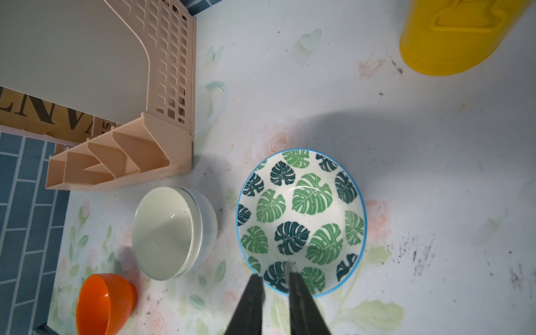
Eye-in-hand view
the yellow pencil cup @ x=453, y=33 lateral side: Right
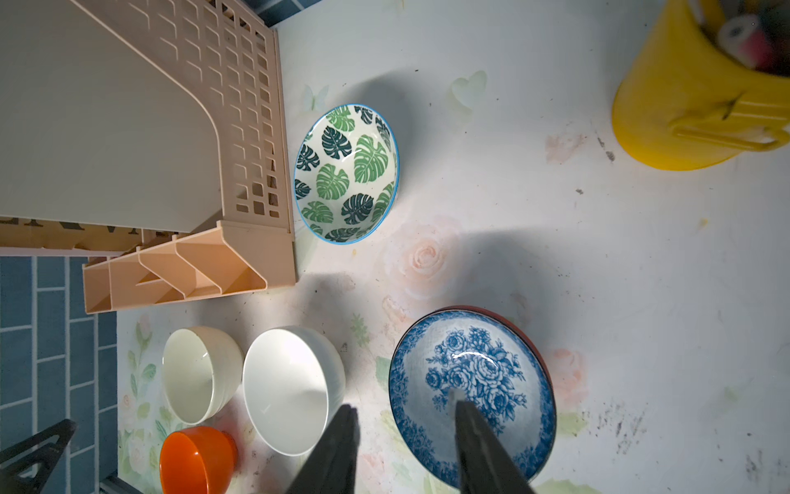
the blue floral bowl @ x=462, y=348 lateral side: Right
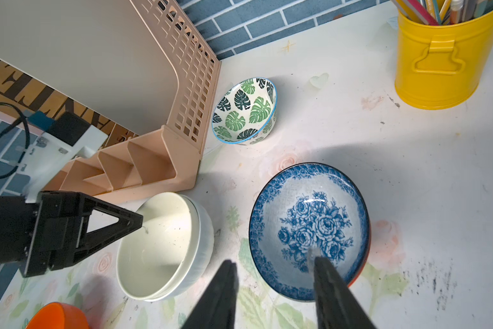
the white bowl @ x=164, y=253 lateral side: Left
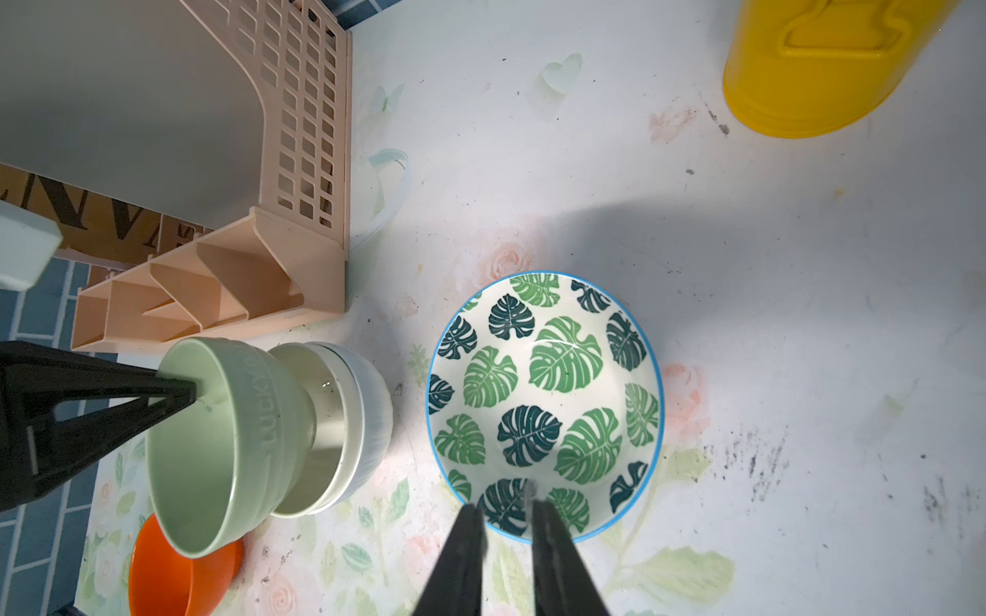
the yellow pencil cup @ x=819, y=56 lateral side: Right
